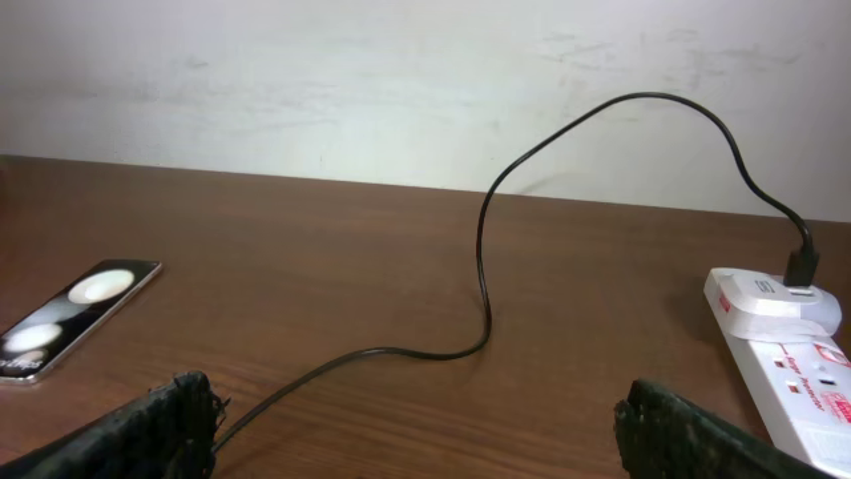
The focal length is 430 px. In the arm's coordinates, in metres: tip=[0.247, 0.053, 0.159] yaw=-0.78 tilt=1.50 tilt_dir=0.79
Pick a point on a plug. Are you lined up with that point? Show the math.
Plug: pixel (801, 260)
Where the gripper would land if lowered vertically: below the picture
Offset right in the picture ~ 0.263 m
Offset up in the picture ~ 0.194 m
Picture right, in the arm's axes = (cos(yaw), sin(yaw)) = (cos(-0.78), sin(-0.78)) = (0.711, -0.703)
Picture up, in the arm's axes = (-sin(yaw), cos(yaw)) = (0.703, 0.711)
Move = offset right * picture right + offset up * picture up = 0.263 * (0.711, -0.703) + 0.194 * (0.703, 0.711) = (0.323, -0.047) m
Target = tip + move = (0.247, 0.053) + (0.323, -0.047) = (0.570, 0.006) m
Distance to move = sqrt(0.323**2 + (-0.047)**2) = 0.326 m
Lined up (within 0.02 m)? 0.326 >= 0.02, so no
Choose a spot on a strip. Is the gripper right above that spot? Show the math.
Strip: pixel (809, 393)
Where the gripper would land if lowered vertically: below the picture
Offset right in the picture ~ 0.236 m
Offset up in the picture ~ 0.124 m
Picture right, in the arm's axes = (cos(yaw), sin(yaw)) = (cos(-0.78), sin(-0.78)) = (0.711, -0.703)
Picture up, in the arm's axes = (-sin(yaw), cos(yaw)) = (0.703, 0.711)
Move = offset right * picture right + offset up * picture up = 0.236 * (0.711, -0.703) + 0.124 * (0.703, 0.711) = (0.255, -0.078) m
Target = tip + move = (0.247, 0.053) + (0.255, -0.078) = (0.502, -0.025) m
Distance to move = sqrt(0.255**2 + (-0.078)**2) = 0.267 m
Lined up (within 0.02 m)? 0.267 >= 0.02, so no
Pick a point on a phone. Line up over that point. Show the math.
Phone: pixel (73, 319)
Where the gripper would land if lowered vertically: below the picture
Offset right in the picture ~ -0.320 m
Offset up in the picture ~ 0.232 m
Picture right, in the arm's axes = (cos(yaw), sin(yaw)) = (cos(-0.78), sin(-0.78)) = (0.711, -0.703)
Picture up, in the arm's axes = (-sin(yaw), cos(yaw)) = (0.703, 0.711)
Move = offset right * picture right + offset up * picture up = -0.320 * (0.711, -0.703) + 0.232 * (0.703, 0.711) = (-0.064, 0.390) m
Target = tip + move = (0.247, 0.053) + (-0.064, 0.390) = (0.183, 0.443) m
Distance to move = sqrt((-0.064)**2 + 0.390**2) = 0.395 m
Lined up before moving (within 0.02 m)? 0.395 >= 0.02, so no
